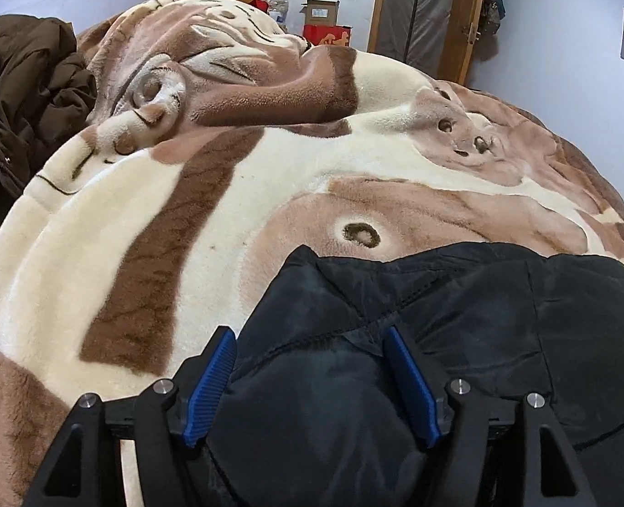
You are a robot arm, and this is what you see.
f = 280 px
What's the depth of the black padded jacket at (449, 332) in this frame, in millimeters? 136 mm
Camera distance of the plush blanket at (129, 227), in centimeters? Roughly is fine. 21 cm
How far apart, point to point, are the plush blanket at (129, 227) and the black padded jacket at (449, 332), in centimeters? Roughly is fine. 26 cm
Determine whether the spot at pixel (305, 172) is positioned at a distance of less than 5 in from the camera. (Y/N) N
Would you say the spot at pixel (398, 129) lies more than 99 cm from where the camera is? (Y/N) N
